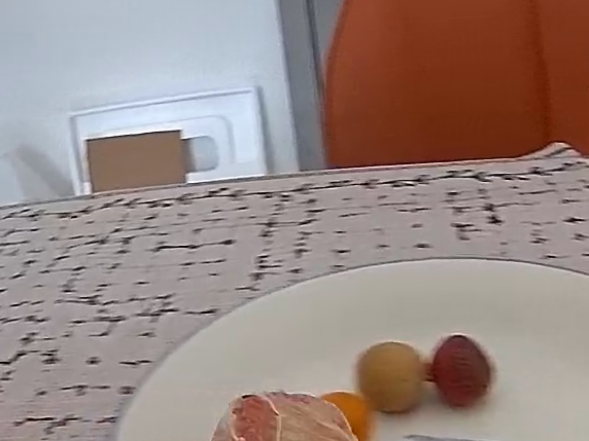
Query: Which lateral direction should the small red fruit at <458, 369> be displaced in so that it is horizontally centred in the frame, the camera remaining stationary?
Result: Left
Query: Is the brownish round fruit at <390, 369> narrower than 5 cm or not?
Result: Yes
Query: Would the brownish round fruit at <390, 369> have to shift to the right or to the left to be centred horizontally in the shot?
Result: Left
